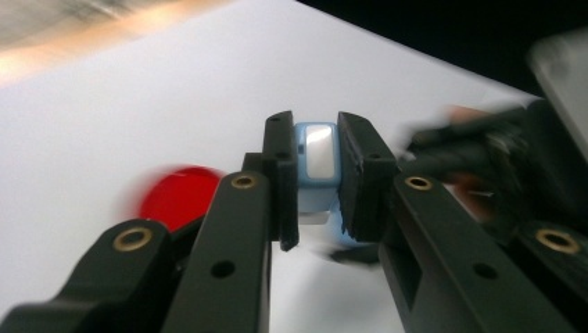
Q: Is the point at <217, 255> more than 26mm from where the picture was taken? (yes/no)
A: Yes.
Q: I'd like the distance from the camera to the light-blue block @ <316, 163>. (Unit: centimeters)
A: About 10.3cm from the camera.
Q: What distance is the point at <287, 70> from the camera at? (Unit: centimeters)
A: That's 36.8cm.
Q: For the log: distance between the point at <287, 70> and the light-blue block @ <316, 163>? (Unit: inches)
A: roughly 11.4in
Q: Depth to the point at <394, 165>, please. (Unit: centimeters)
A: Looks like 8.4cm.
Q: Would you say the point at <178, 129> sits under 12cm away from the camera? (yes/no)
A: No.
